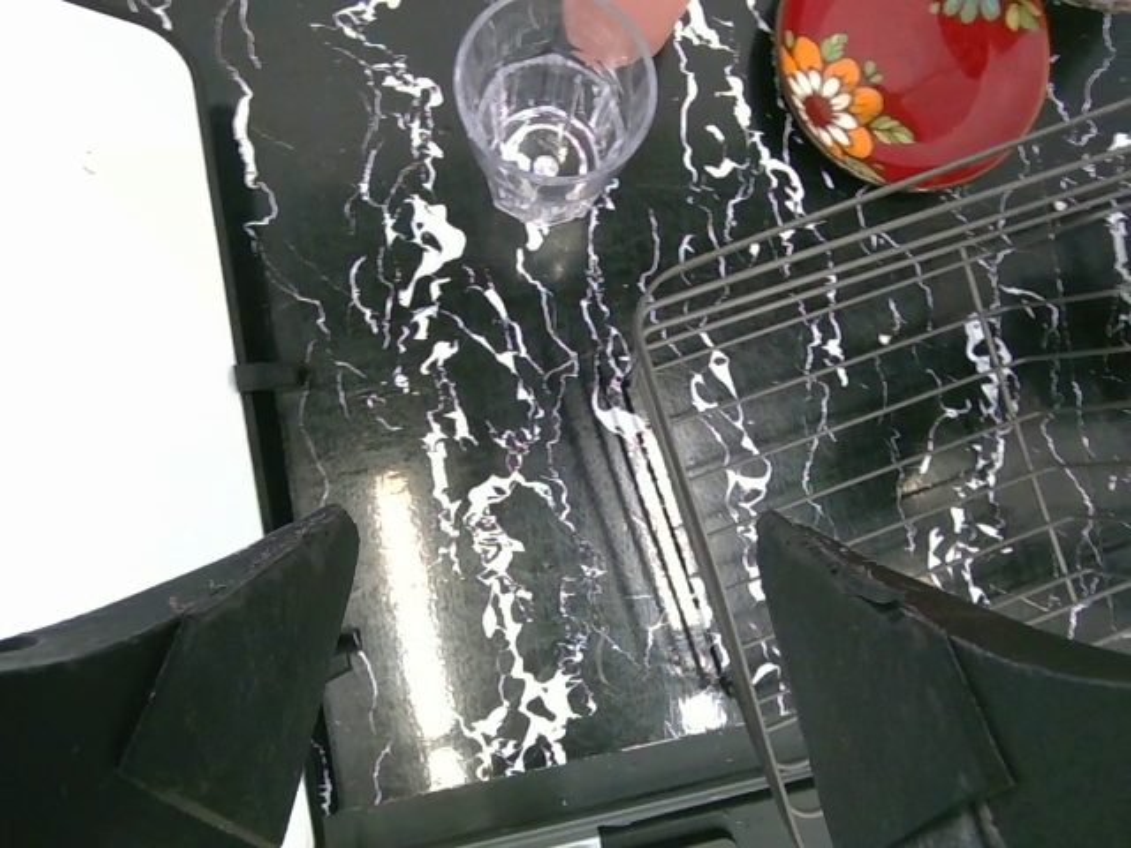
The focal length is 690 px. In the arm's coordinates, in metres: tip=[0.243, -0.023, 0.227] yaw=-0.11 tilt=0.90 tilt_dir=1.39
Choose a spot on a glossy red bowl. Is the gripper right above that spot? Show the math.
Glossy red bowl: pixel (902, 87)
Where the gripper would land: (523, 480)
Error right in the image ≈ 0.211 m
Error up in the image ≈ 0.223 m
Image right, in the arm's axes = (cos(yaw), sin(yaw)) = (cos(-0.11), sin(-0.11)) = (0.994, -0.110)
Image up, in the arm's axes = (-sin(yaw), cos(yaw)) = (0.110, 0.994)
Move = error right · image right + error up · image up = 0.211 · (0.994, -0.110) + 0.223 · (0.110, 0.994) = (0.234, 0.198) m
New position = tip + move = (0.243, -0.023) + (0.234, 0.198) = (0.477, 0.175) m
Length of the move = √(0.234² + 0.198²) = 0.307 m
Lined up (within 0.02 m)? 0.307 ≥ 0.02, so no
